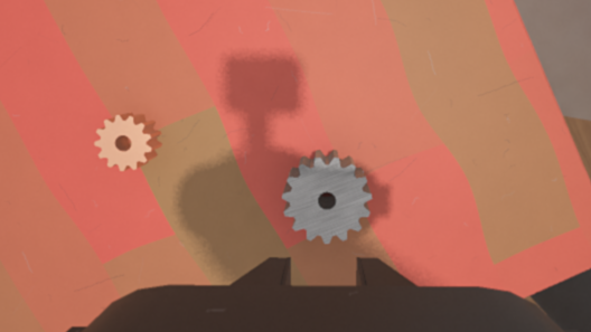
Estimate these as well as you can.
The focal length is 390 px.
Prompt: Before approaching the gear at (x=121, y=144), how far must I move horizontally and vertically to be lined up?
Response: left: 12 cm and up: 3 cm

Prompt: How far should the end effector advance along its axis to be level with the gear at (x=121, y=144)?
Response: roughly 10 cm

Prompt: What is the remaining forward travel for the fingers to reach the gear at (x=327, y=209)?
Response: roughly 9 cm

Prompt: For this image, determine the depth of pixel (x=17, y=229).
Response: roughly 25 cm

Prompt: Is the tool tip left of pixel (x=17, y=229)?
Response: no

